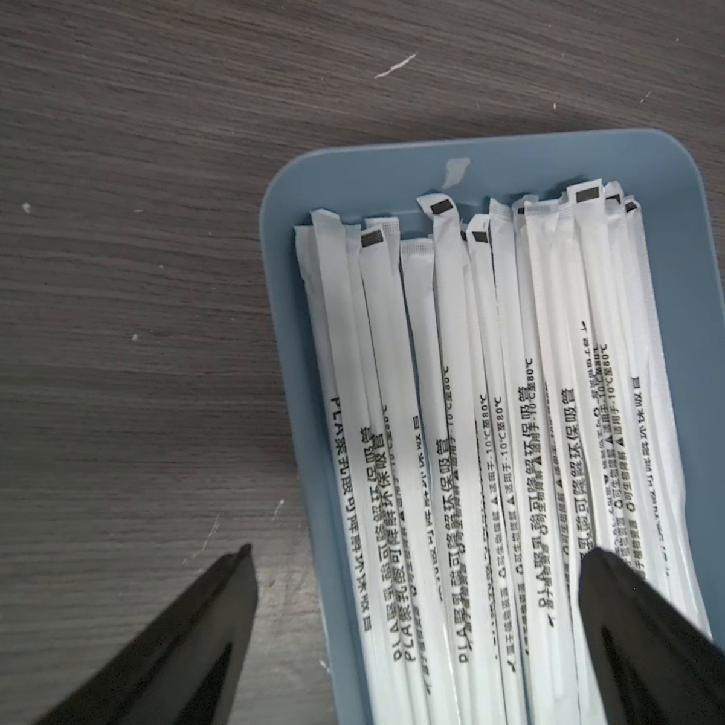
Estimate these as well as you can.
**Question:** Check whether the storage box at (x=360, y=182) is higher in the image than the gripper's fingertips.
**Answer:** yes

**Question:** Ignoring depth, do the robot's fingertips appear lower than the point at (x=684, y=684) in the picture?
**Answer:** no

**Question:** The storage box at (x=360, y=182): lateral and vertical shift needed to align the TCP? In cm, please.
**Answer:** left 1.8 cm, up 7.1 cm

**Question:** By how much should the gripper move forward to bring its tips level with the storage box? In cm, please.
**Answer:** 11.0 cm

